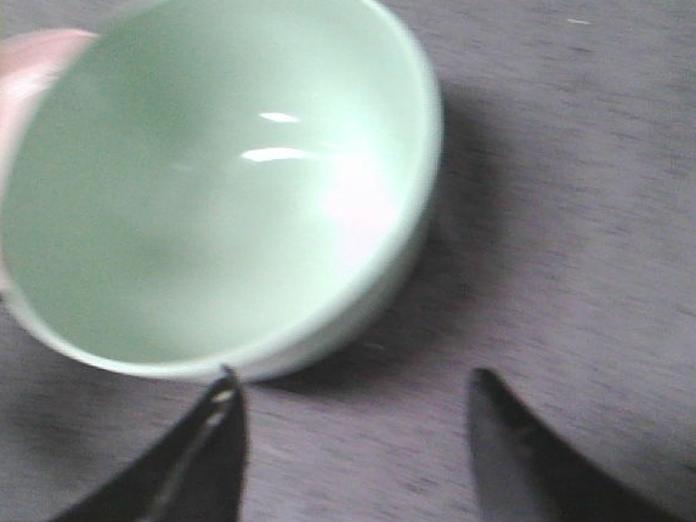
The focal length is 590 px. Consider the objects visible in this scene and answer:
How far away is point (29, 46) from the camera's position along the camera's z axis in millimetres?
431

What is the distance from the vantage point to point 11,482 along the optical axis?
30.8cm

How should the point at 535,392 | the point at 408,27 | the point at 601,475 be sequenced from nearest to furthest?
1. the point at 601,475
2. the point at 535,392
3. the point at 408,27

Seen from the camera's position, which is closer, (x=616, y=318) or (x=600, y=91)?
(x=616, y=318)

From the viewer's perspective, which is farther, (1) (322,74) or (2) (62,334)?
(1) (322,74)

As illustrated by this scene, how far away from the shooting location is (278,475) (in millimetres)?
274

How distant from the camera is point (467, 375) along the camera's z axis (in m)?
0.273

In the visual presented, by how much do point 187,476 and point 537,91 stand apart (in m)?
0.310

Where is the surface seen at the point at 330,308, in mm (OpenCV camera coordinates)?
(-6, 17, 205)

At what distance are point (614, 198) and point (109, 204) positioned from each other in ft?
0.829

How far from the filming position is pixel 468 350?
27.8 centimetres

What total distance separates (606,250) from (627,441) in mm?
88

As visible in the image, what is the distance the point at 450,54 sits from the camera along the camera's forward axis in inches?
14.40

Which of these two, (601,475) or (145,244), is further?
(145,244)

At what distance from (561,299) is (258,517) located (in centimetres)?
17.0

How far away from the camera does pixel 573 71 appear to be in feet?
1.108

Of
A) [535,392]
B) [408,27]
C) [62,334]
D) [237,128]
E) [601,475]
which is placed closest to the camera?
[601,475]

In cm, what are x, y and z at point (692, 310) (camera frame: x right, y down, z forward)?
(15.1, 2.1, 26.3)

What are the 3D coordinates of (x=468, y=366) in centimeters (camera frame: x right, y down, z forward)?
(5.5, 4.8, 27.5)

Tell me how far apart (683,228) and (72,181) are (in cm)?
29.2

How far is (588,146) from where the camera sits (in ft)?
1.027

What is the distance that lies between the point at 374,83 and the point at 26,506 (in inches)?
10.63

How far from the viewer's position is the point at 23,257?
0.840ft
